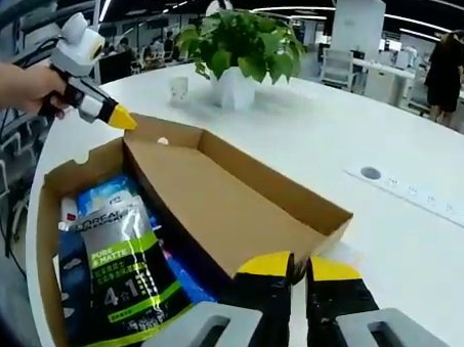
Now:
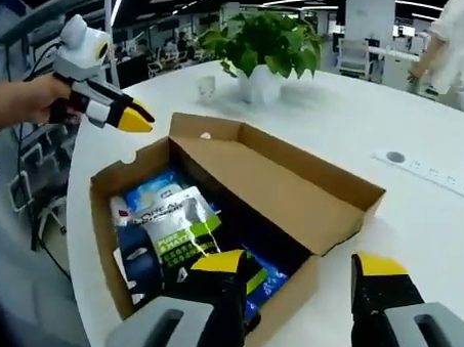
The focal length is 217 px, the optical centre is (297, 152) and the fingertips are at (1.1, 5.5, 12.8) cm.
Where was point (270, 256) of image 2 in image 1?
[205, 283]
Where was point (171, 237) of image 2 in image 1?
[105, 251]
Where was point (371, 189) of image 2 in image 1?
[336, 213]
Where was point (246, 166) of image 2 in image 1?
[197, 177]
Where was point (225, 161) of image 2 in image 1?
[175, 171]
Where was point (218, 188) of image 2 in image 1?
[158, 202]
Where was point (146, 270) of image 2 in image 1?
[79, 284]
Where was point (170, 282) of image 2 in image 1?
[98, 300]
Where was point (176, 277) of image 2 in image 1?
[104, 296]
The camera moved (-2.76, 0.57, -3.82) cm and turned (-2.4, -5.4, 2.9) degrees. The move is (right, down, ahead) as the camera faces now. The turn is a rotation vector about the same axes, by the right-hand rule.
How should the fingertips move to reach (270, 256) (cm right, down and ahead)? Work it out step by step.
Match in image 1: (205, 283)
Lens distortion: too large to triangulate
Depth ~ 17.8 cm
Right of the camera ~ -2.4 cm
Down from the camera ~ 9.4 cm
From the fingertips = (right, down, depth) - fingertips = (-2.4, 9.4, 17.8) - (1.1, 5.5, 12.8) = (-3.5, 3.9, 5.0) cm
Is that point where the fingertips would close? no
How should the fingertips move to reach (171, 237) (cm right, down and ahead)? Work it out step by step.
Match in image 1: (105, 251)
Lens distortion: too large to triangulate
Depth ~ 17.3 cm
Right of the camera ~ -12.2 cm
Down from the camera ~ 8.3 cm
From the fingertips = (right, down, depth) - fingertips = (-12.2, 8.3, 17.3) - (1.1, 5.5, 12.8) = (-13.3, 2.8, 4.5) cm
Is that point where the fingertips would close? no
